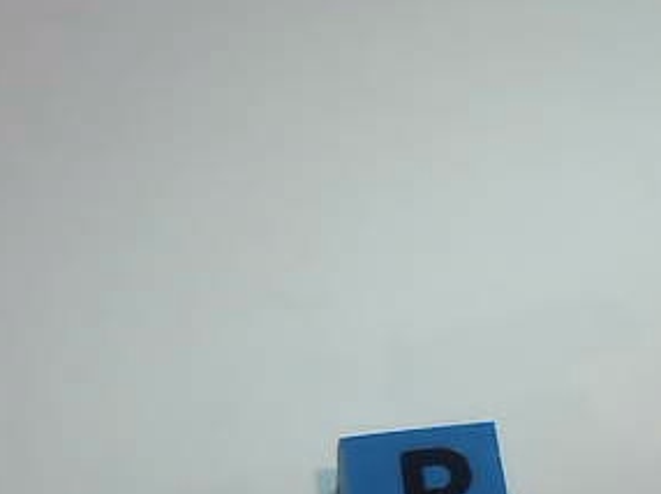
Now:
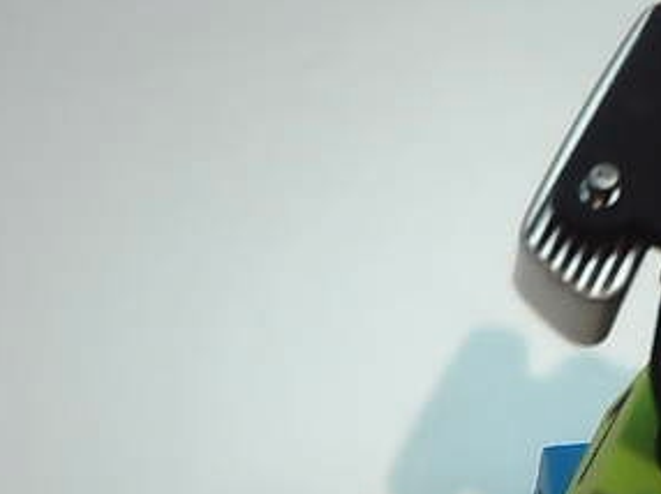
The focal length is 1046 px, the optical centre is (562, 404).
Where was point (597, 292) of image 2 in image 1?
moved
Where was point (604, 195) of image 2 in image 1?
moved
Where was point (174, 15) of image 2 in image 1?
out of view
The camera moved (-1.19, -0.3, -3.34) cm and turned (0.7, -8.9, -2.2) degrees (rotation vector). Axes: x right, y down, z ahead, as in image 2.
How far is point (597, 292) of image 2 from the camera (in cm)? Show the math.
In image 1: it moved, so can't triangulate
Depth by eye: about 20.2 cm
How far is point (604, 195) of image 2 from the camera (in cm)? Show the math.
In image 1: it moved, so can't triangulate
Depth by eye: about 19.8 cm
